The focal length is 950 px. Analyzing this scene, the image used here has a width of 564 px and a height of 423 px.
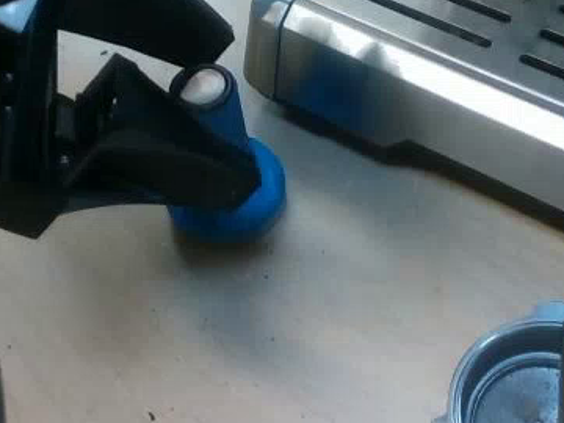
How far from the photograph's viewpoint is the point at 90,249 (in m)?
0.399

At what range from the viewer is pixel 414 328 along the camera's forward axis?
1.199 ft

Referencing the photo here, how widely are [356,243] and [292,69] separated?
0.256ft

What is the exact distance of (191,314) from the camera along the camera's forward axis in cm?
37.7

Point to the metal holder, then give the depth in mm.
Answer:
(514, 419), 293 mm

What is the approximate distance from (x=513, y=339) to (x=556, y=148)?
0.293ft

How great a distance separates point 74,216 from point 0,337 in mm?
61

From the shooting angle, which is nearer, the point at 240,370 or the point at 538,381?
the point at 538,381

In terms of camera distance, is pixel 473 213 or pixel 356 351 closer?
pixel 356 351

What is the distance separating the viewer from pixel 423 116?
0.373 m

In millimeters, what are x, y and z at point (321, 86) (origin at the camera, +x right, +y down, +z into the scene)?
(17, -52, 397)

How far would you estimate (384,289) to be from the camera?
1.235 ft

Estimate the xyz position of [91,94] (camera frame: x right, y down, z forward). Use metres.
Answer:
(-0.058, -0.036, 0.290)

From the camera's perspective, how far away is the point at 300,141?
1.388ft

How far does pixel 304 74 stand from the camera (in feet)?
1.307

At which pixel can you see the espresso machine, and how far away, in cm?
[563, 8], 37.8 cm

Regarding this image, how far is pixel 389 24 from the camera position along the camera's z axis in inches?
14.98

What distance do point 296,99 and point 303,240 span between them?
0.205 feet

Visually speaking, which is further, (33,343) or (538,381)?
(33,343)
